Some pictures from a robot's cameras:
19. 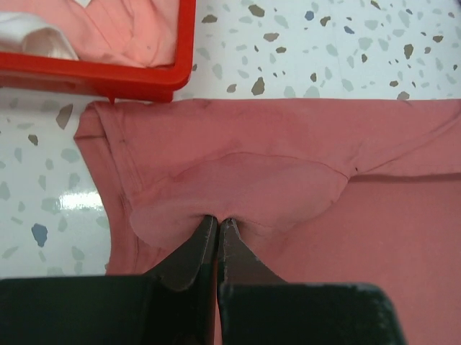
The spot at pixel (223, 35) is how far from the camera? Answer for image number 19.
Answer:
about 33.0 cm
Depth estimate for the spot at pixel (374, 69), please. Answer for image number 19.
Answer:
about 36.5 cm
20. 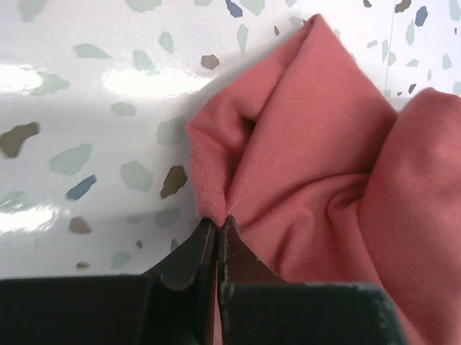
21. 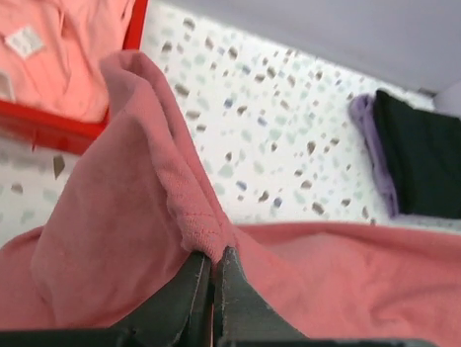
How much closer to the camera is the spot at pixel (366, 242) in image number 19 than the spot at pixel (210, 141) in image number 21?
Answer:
19.0 cm
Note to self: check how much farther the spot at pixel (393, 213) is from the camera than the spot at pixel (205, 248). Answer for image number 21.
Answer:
about 48.4 cm
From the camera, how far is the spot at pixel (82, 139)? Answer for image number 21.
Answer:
about 35.1 cm
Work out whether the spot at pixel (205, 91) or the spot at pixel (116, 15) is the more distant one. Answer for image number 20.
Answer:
the spot at pixel (205, 91)
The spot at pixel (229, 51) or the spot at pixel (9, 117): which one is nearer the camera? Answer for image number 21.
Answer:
the spot at pixel (9, 117)
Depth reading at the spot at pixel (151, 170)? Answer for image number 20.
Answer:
about 15.0 cm
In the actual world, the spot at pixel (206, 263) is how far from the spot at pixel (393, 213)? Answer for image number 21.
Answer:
about 56.7 cm
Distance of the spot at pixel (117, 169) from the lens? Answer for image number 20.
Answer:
about 14.2 cm
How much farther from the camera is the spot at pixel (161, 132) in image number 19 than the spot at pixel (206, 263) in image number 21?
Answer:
16.2 cm
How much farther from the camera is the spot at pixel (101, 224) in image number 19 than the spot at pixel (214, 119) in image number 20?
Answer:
12.3 cm
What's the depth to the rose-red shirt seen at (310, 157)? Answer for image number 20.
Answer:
about 16.7 cm
